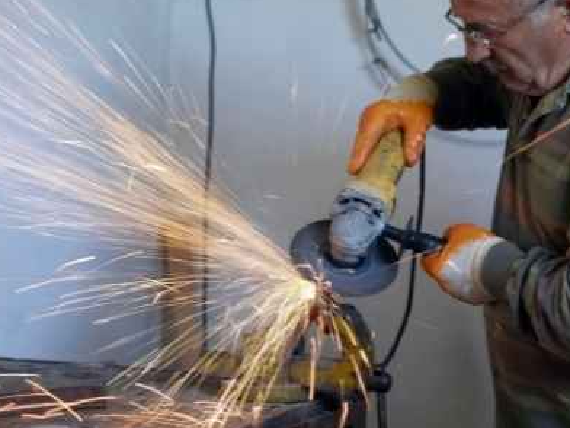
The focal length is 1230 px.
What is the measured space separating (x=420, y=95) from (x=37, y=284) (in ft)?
3.45

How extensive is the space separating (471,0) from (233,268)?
1.50 metres

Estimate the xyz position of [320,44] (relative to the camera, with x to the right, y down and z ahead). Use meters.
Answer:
(0.09, -0.45, 3.26)

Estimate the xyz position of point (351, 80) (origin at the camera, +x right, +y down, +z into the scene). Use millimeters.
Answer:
(173, -348, 3219)

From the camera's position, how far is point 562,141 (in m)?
2.01

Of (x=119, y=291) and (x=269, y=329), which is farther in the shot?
(x=119, y=291)

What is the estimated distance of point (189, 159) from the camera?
11.3ft

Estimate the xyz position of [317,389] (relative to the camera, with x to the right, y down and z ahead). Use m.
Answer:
(0.06, 0.30, 2.09)

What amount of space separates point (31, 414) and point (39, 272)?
3.45 feet

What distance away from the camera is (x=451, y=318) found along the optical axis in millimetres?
3170

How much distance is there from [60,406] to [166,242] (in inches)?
55.7

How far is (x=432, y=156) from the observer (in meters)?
3.12

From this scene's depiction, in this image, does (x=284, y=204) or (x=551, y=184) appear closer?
(x=551, y=184)

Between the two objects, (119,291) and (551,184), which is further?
(119,291)

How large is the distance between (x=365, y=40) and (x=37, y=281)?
1.04 meters

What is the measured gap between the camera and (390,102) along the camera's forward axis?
2428 mm

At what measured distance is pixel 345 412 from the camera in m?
2.06

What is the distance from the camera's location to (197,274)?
3423 millimetres

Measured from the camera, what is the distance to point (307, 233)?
2.25 metres

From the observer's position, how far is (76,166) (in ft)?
9.84

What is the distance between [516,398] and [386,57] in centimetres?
128
